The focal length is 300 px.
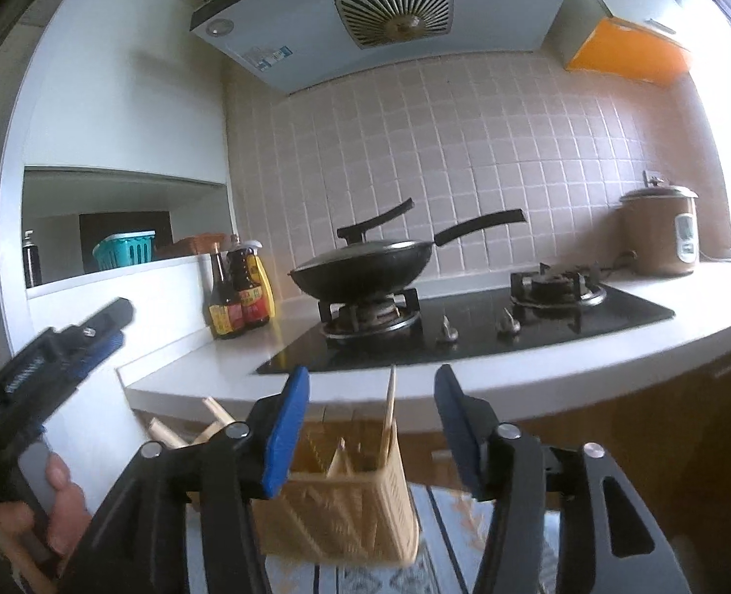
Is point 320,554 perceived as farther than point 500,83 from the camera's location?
No

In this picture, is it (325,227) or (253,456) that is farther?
(325,227)

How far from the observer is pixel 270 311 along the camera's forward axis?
3.085 ft

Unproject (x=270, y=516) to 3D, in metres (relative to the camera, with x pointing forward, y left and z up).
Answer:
(0.199, 0.083, -0.186)

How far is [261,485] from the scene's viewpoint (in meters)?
0.06

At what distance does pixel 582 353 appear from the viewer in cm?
31.1

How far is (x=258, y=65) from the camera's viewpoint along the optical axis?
0.64 m

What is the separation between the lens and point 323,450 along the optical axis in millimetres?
252

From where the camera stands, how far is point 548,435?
0.31 meters

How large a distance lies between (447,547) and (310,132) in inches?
41.42

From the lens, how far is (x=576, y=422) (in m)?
0.30

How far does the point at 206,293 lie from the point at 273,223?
323 mm

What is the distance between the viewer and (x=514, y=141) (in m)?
0.74

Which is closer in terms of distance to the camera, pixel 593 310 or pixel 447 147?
pixel 593 310

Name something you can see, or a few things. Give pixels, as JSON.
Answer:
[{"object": "patterned mat", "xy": [375, 589]}]

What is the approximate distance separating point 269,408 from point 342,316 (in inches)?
22.03

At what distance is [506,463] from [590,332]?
41.4cm

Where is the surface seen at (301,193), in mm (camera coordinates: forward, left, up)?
(919, 208, 334)
